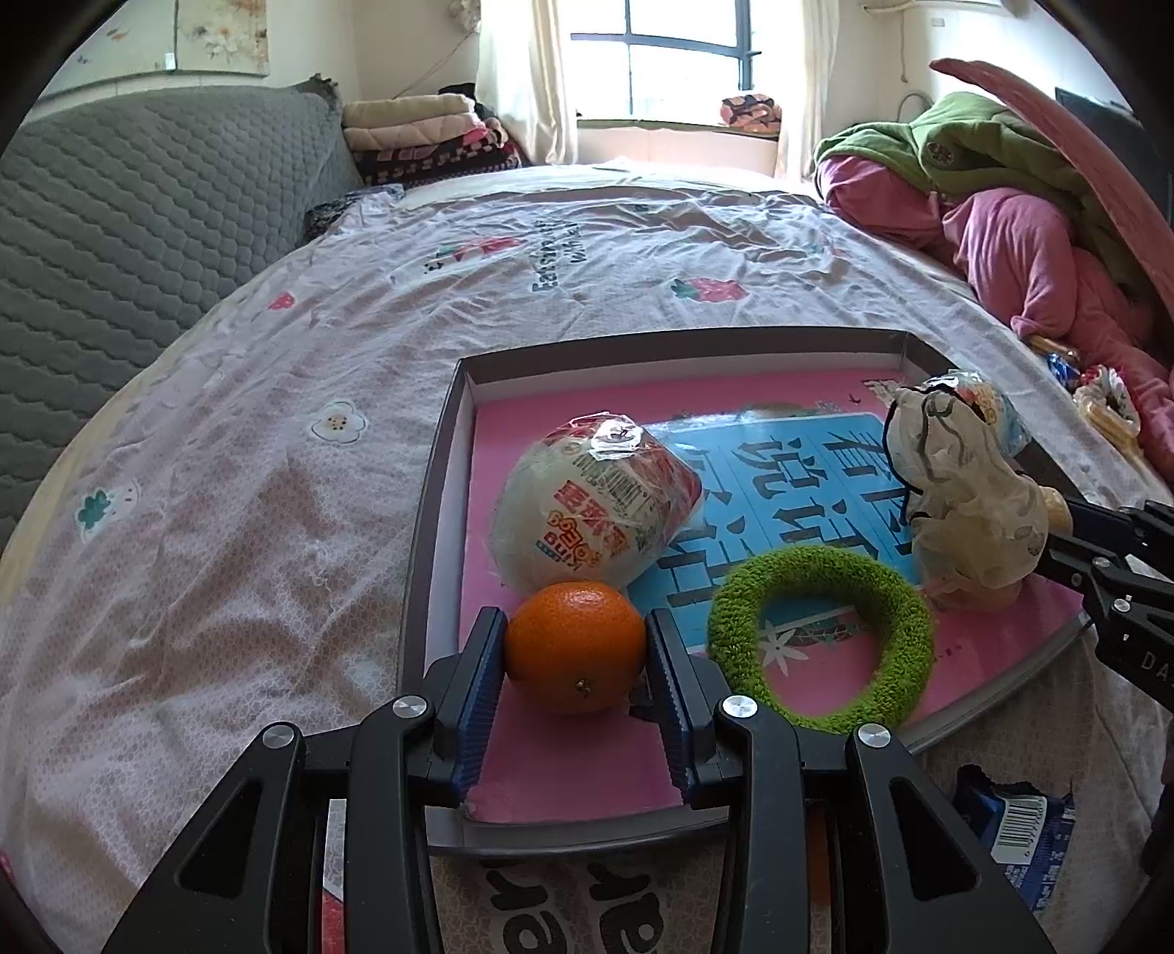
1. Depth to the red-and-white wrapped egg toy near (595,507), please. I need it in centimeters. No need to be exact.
13 cm
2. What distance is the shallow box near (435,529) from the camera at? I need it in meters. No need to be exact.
0.15 m
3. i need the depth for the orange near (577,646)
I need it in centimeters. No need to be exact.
10 cm
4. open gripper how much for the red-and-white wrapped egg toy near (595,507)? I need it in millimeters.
63 mm
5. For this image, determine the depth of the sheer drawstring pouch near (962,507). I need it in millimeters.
104 mm
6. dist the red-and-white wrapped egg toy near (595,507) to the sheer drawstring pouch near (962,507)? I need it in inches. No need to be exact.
5 in
